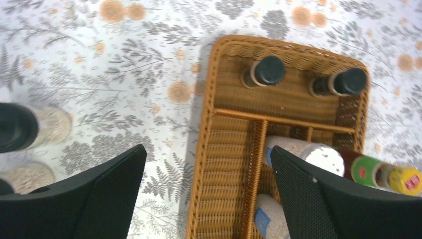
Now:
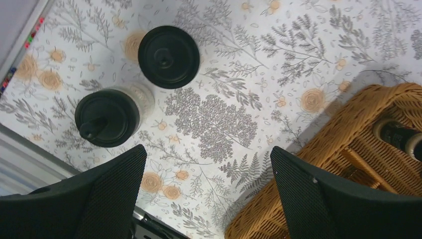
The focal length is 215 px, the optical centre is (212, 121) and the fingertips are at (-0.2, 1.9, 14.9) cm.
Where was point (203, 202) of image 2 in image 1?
[150, 232]
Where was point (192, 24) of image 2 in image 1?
[45, 95]
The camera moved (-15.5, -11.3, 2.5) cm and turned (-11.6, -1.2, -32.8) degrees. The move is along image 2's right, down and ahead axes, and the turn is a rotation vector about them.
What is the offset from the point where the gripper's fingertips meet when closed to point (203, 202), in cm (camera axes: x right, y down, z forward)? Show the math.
In image 1: (150, 232)
Lens distortion: small
Without the rotation = (150, 232) rotated by (11.6, 1.2, 32.8) degrees = (123, 138)
Shift in x = 123 - 203 = -80 px
Pixels from centre = 123 - 212 = -89 px
Depth = (focal length × move right - pixels from centre × move ahead) / shift = (215 × (-15.5) - (-89) × 2.5) / (-80) = (-3332.5 - (-222.5)) / (-80) = -3110 / (-80) = 38.9 cm
Right of the camera = (x - centre x) × depth / focal length = (203 - 212) × 38.9 / 215 = -1.6 cm
Down from the camera = (y - centre y) × depth / focal length = (202 - 121) × 38.9 / 215 = 14.7 cm
Offset = (right, down, depth) - fingertips = (-1.6, 14.7, 38.9) - (-0.2, 1.9, 14.9) = (-1.4, 12.8, 24.0) cm
Would the fingertips close on that exact spot? no
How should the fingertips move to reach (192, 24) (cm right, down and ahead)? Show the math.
In image 1: (45, 95)
Lens distortion: small
Without the rotation = (45, 95) rotated by (11.6, 1.2, 32.8) degrees = (93, -42)
Shift in x = 93 - 192 = -99 px
Pixels from centre = 93 - 212 = -119 px
Depth = (focal length × move right - pixels from centre × move ahead) / shift = (215 × (-15.5) - (-119) × 2.5) / (-99) = (-3332.5 - (-297.5)) / (-99) = -3035 / (-99) = 30.7 cm
Right of the camera ≈ -2.8 cm
Down from the camera ≈ -14.0 cm
Offset = (right, down, depth) - fingertips = (-2.8, -14.0, 30.7) - (-0.2, 1.9, 14.9) = (-2.6, -15.9, 15.8) cm
Would the fingertips close on that exact spot? no
